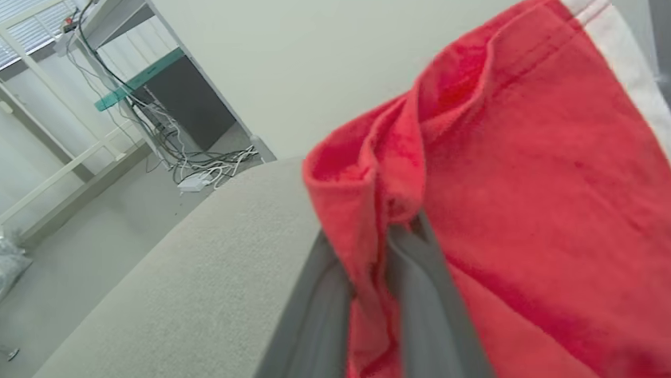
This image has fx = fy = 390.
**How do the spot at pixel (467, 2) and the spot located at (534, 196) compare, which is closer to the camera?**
The spot located at (534, 196).

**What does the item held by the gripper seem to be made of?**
Soft woven fabric

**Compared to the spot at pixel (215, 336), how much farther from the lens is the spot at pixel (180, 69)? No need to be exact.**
168cm.

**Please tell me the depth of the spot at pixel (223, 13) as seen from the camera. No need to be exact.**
87cm.

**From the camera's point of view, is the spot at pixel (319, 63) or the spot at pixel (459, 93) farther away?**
The spot at pixel (319, 63).

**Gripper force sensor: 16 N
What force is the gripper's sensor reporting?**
16 N

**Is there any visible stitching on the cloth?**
Yes, a line of stitching runs along the cloth close to its pale edge.

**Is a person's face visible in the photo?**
No, there is no face in view.

